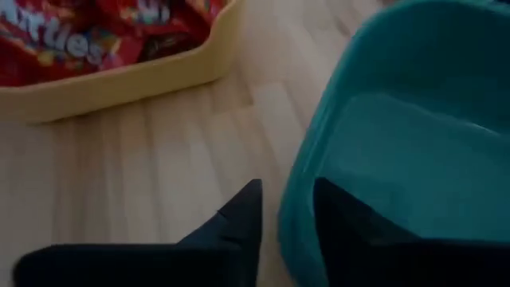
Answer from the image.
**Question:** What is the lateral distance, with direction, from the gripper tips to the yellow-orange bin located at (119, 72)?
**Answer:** 3.0 inches to the left

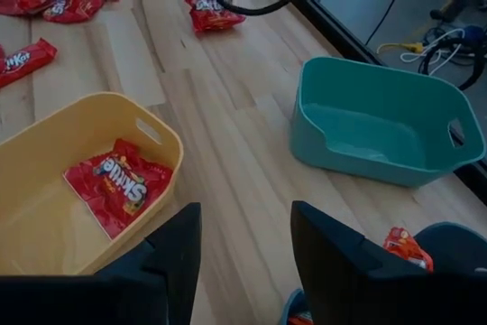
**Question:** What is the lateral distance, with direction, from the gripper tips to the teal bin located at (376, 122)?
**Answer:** 6.7 inches to the right

